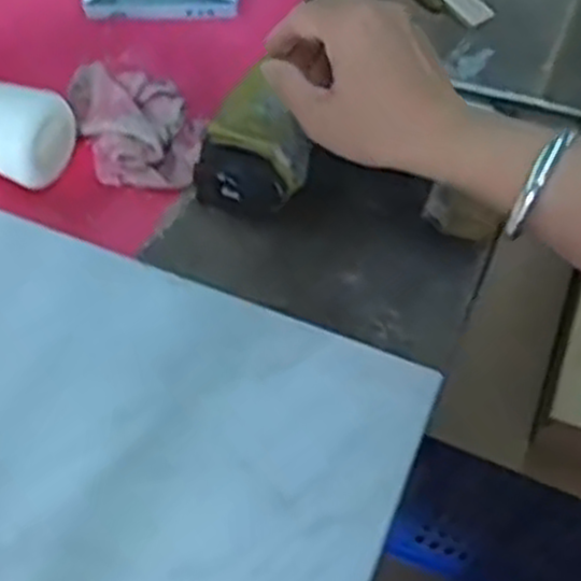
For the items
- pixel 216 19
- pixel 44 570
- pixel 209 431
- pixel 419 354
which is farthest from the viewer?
pixel 216 19

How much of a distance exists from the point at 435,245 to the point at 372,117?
0.124 metres

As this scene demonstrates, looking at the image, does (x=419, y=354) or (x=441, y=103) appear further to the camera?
(x=419, y=354)

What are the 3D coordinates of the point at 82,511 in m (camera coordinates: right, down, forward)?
(-0.116, 0.123, 0.442)

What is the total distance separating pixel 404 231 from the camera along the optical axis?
21.86 inches

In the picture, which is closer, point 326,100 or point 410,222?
point 326,100

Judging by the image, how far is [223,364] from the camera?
19.40 inches

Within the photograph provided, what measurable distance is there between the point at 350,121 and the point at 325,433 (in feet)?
0.572

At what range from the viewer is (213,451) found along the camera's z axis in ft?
1.528

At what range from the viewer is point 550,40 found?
26.41 inches

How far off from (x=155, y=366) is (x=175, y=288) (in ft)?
0.182

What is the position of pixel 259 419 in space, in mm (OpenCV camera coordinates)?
(-18, 75, 476)

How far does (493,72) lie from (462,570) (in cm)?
64.1

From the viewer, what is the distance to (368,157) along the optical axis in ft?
1.511

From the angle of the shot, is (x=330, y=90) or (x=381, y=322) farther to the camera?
(x=381, y=322)

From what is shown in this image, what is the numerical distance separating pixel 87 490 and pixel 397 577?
0.694 meters

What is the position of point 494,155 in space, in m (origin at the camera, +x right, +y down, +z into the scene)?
(0.102, -0.067, 0.433)

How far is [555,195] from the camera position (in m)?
0.406

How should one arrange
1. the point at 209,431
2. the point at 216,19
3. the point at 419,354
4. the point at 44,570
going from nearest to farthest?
the point at 44,570 → the point at 209,431 → the point at 419,354 → the point at 216,19

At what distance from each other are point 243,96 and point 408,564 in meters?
0.713

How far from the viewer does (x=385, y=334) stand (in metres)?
0.526

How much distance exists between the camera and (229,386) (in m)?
0.485

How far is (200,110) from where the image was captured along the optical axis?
0.621 m
